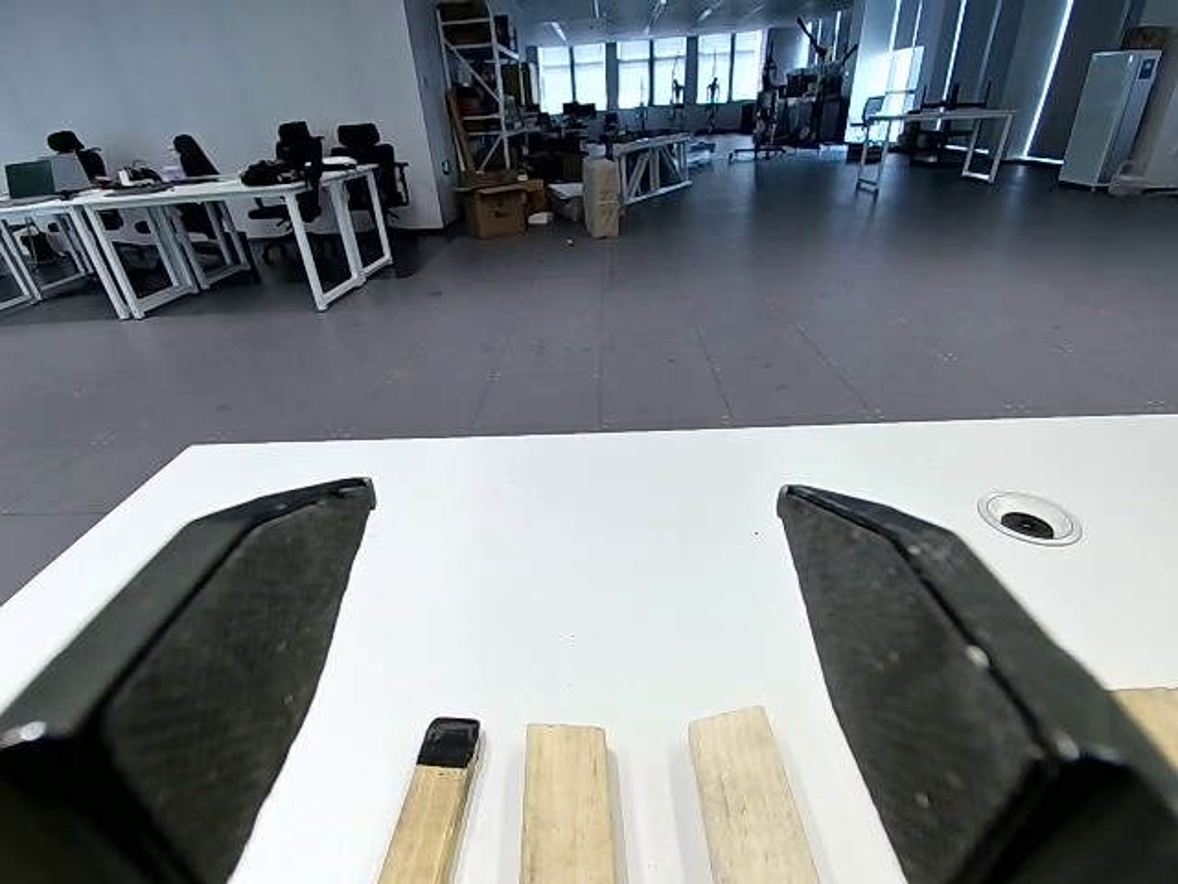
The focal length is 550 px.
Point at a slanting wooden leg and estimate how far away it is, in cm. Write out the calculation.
Pixel: (759, 846)
Opposite edges: (704, 811), (791, 793)
Size in pixels = sqrt((791 - 704)**2 + (811 - 793)**2) = 89 px
True size ~ 3.6 cm
Depth = focal length * true size / size in pixels = 550 * 3.6 / 89 = 22.2 cm
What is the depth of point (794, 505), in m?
0.09
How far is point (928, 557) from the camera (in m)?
0.06
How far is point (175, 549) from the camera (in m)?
0.06
